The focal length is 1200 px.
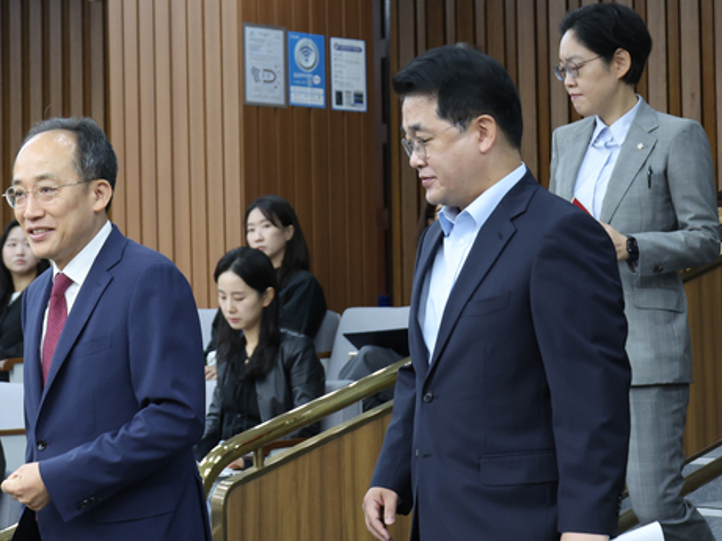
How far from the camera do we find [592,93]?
281cm

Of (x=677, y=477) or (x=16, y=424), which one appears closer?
(x=677, y=477)

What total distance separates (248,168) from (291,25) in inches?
31.2

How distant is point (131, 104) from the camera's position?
6.48m

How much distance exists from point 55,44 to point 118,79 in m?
2.77

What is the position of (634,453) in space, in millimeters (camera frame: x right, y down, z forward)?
(638, 428, 2772)

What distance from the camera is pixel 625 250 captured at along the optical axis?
99.3 inches

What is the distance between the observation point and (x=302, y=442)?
3.24 meters

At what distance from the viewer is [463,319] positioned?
183 centimetres

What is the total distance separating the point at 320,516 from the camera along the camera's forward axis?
323 centimetres

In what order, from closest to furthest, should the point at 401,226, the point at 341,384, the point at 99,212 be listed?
the point at 99,212 → the point at 341,384 → the point at 401,226

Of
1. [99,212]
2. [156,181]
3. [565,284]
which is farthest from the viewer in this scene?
[156,181]

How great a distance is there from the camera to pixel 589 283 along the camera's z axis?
1.77 meters

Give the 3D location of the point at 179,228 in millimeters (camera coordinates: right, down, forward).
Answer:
(-941, -219, 6310)

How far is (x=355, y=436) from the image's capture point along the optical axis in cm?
331

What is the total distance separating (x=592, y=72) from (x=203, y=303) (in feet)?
12.5

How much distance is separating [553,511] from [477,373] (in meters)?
0.23

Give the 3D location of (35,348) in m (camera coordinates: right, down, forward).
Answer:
(-0.59, 0.14, 2.20)

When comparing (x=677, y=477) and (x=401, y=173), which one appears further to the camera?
(x=401, y=173)

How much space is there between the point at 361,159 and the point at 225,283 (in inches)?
97.5

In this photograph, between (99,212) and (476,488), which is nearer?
(476,488)

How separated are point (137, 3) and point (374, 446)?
3.81 metres

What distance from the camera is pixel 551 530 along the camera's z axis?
1.77 meters
